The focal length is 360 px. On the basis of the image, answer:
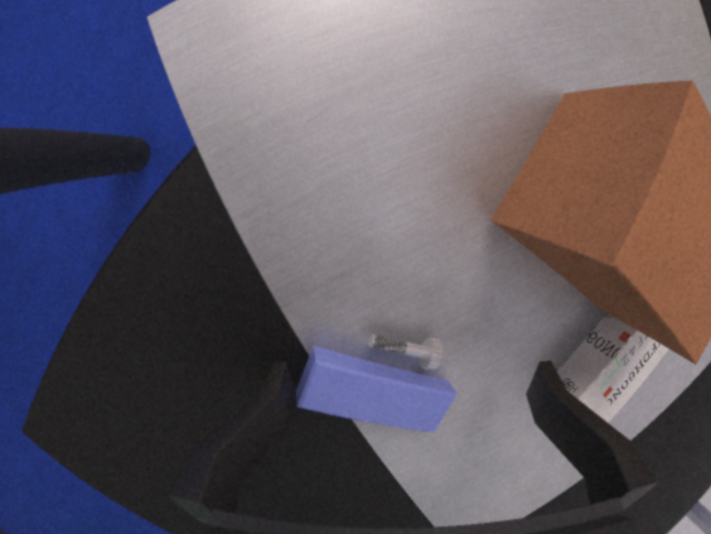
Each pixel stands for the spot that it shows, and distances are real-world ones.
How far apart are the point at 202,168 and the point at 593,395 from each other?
224 millimetres

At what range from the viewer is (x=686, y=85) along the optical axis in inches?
2.82

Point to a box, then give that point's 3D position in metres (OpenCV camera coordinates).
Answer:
(637, 208), at (0.080, -0.017, 0.080)

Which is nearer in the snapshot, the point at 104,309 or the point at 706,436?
the point at 104,309

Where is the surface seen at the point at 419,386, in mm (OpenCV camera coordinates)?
(28, 53, 153)

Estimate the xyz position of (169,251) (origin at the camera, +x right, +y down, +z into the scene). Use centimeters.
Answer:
(-7.5, -0.6, 13.3)

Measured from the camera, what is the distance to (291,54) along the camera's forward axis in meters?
0.119

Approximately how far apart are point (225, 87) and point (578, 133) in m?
0.138

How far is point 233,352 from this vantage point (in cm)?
14.9

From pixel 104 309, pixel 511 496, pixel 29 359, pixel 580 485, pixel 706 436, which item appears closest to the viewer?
pixel 104 309

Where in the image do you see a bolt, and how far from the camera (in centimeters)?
[424, 352], 15.2 centimeters

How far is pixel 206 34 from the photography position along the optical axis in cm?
11.0

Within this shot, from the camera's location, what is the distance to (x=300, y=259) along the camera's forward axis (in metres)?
0.142

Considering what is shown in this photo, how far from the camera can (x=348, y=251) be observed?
0.144 metres

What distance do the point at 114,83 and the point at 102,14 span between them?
0.739 feet

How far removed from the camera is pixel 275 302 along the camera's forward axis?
14.6 centimetres

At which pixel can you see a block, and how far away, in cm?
[372,391], 14.8 cm

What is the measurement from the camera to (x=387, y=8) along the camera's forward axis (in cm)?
11.8

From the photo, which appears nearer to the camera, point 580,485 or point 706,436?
point 580,485

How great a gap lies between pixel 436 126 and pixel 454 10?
54 mm
